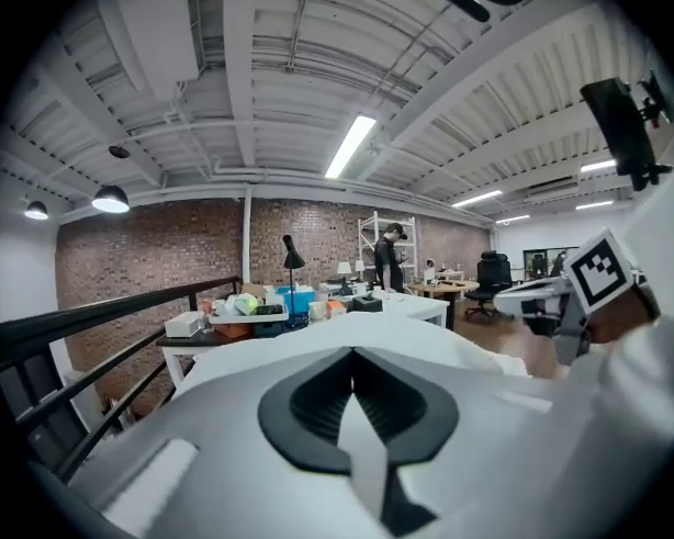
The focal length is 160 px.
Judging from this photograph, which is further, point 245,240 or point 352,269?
point 352,269

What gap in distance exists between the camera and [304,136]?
2036mm

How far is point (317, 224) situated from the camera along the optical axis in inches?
122.66

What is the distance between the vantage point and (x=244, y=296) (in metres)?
0.79

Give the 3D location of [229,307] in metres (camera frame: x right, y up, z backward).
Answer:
(-0.516, -0.185, -0.723)

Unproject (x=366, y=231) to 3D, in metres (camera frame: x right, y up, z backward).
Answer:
(0.610, 0.813, -3.416)

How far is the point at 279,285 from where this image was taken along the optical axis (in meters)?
2.86

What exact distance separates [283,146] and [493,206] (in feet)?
20.17

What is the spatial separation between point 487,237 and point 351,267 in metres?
6.13

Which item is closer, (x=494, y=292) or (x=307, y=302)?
(x=307, y=302)

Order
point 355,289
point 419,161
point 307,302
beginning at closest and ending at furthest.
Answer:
point 307,302 → point 355,289 → point 419,161

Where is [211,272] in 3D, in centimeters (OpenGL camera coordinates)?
(-214.8, -6.2, -249.5)

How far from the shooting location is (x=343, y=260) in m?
3.26

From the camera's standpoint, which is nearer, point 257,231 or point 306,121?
point 306,121

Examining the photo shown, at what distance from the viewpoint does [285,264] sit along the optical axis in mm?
995

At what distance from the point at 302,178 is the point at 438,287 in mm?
2670

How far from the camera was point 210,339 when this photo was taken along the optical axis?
682mm

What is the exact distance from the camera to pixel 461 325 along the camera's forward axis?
2193 mm

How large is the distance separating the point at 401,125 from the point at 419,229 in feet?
9.37

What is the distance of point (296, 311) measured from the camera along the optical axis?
1.11 metres

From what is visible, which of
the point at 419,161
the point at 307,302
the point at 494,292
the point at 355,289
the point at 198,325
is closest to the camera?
the point at 198,325

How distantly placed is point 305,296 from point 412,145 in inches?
112.67

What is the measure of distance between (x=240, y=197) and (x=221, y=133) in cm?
113.5
